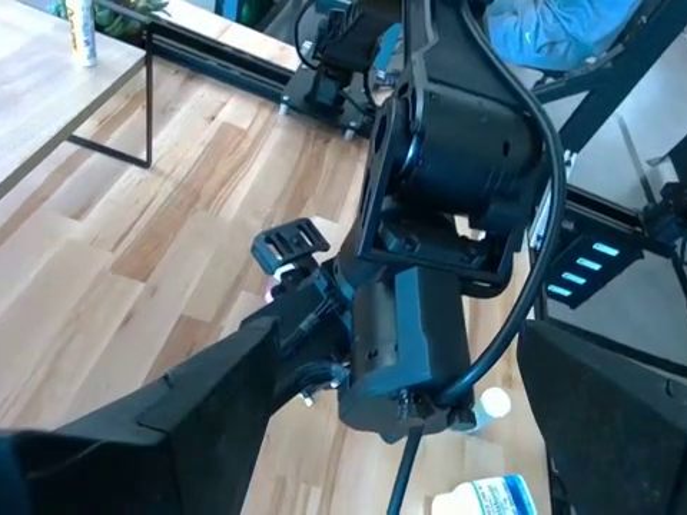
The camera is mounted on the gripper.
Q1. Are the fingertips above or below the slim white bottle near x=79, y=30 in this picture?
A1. The fingertips appear below the slim white bottle near x=79, y=30 in the picture.

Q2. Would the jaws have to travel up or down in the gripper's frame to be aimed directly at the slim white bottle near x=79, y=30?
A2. In the end effector's frame, the vertical direction toward the slim white bottle near x=79, y=30 is up.

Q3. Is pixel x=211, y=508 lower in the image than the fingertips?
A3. Yes.

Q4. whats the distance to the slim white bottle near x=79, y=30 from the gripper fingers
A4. Measured from the fingertips, the slim white bottle near x=79, y=30 is 43.1 cm away.

